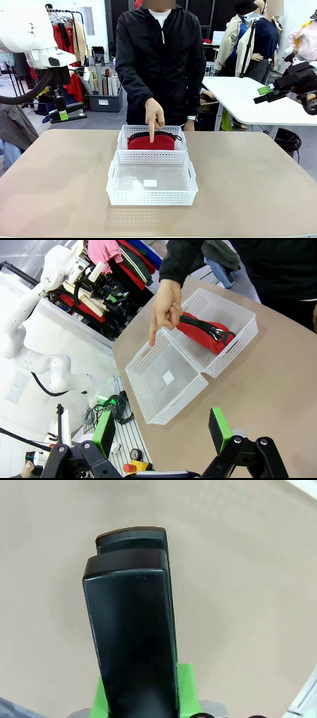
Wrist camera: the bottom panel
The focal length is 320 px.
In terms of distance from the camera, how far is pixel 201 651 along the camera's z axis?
1.328 feet

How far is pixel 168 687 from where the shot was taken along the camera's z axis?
112mm

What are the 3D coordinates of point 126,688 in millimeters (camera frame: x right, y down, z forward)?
(-11, 32, 111)

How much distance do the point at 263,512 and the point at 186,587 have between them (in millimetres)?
131

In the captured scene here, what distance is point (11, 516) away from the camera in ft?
1.130

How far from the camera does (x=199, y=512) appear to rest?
0.355 m

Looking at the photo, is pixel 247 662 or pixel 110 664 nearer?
pixel 110 664

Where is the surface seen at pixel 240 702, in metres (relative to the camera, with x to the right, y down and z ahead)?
(0.121, 0.147, 0.432)

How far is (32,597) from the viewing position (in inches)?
14.77

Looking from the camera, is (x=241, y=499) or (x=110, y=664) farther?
(x=241, y=499)

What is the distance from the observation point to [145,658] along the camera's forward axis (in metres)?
0.107

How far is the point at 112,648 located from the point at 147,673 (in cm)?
1.6

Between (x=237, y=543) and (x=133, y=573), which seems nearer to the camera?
(x=133, y=573)

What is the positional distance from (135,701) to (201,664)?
30.8 centimetres

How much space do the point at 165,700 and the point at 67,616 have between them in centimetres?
29.5

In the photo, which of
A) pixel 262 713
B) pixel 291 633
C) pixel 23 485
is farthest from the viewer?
pixel 262 713

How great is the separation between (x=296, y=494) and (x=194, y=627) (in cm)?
21.0

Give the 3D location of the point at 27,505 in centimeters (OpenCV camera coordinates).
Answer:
(-15.3, -11.1, 34.2)

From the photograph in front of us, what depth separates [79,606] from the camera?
0.381 meters

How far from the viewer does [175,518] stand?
1.167 feet

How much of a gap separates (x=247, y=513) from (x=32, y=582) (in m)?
0.275

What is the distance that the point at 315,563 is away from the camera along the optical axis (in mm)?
378

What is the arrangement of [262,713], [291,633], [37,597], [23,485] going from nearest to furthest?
[23,485], [37,597], [291,633], [262,713]
